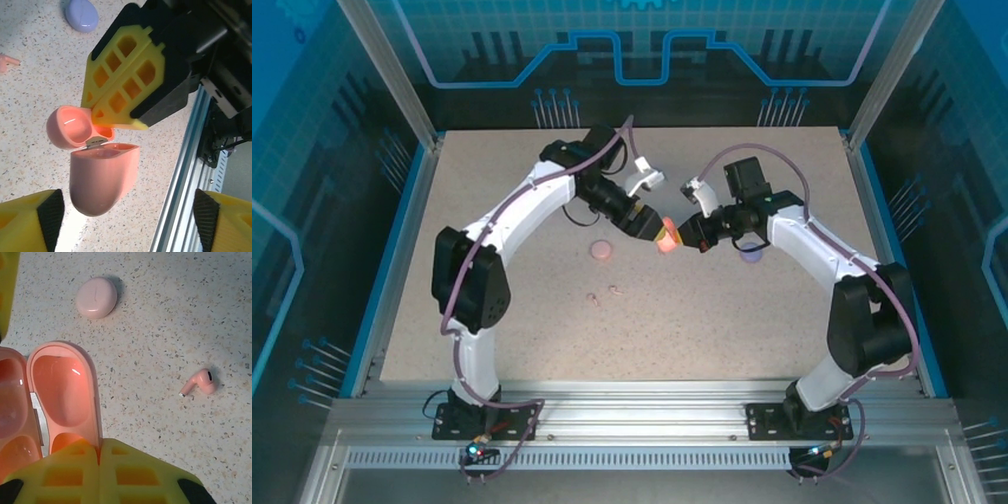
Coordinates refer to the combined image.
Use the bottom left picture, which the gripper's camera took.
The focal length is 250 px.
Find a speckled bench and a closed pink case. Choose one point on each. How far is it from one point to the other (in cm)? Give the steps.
Speckled bench: pixel (209, 268), depth ≈ 24.6 cm
Closed pink case: pixel (97, 297), depth ≈ 27.4 cm
Offset in the image plane ≈ 11.4 cm
Depth offset = 27.4 - 24.6 = 2.8 cm
Distance = √(offset in the image plane² + depth offset²) = √(11.4² + 2.8²) = 11.7 cm
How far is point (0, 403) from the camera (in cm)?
7.9
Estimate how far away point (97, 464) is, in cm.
7.1
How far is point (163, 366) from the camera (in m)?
0.240
